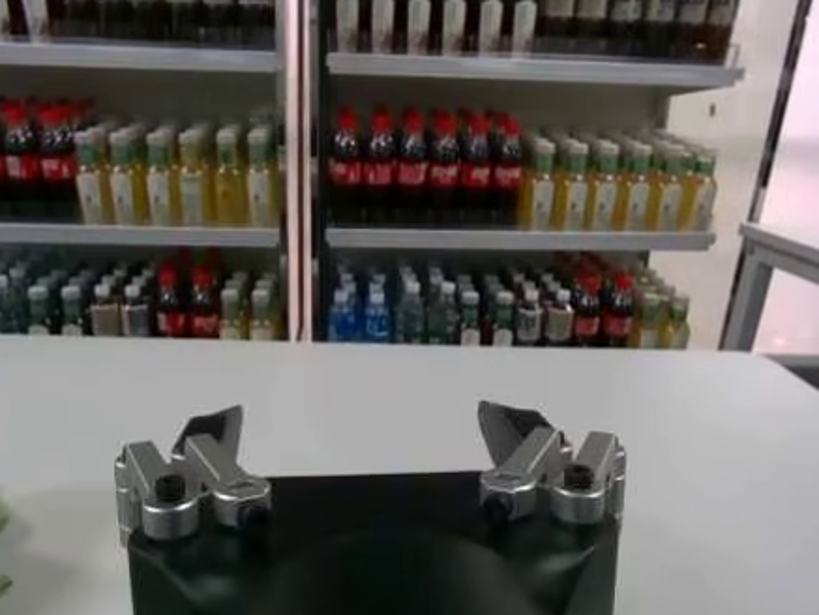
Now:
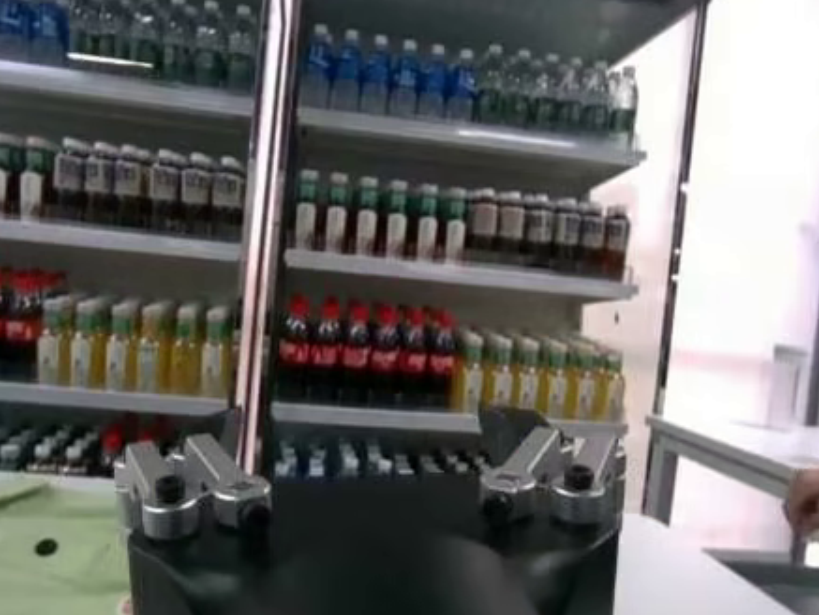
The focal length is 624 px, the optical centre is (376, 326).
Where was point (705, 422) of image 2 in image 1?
[809, 229]
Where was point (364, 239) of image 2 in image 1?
[416, 33]
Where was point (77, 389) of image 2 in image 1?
[124, 226]
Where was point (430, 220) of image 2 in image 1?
[493, 3]
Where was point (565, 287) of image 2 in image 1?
[652, 77]
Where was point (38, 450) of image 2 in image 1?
[98, 291]
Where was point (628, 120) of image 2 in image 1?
out of view
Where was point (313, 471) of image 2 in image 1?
[375, 299]
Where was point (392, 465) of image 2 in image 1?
[456, 287]
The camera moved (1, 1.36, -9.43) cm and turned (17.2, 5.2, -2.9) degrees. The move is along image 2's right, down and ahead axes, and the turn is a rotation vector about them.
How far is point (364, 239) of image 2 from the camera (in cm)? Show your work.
Same point in image 1: (416, 33)
Lens distortion: small
With the camera's turn undone = (416, 33) rotated by (-17.2, -5.2, 2.9) degrees = (367, 240)
Parallax in x = 367 - 364 = 3 px, too small to triangulate
Depth by eye ≈ 149.7 cm
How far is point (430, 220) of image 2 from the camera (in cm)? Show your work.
Same point in image 1: (493, 3)
Lens distortion: small
With the camera's turn undone = (493, 3) rotated by (-17.2, -5.2, 2.9) degrees = (436, 221)
Parallax in x = 436 - 430 = 6 px, too small to triangulate
Depth by eye ≈ 150.8 cm
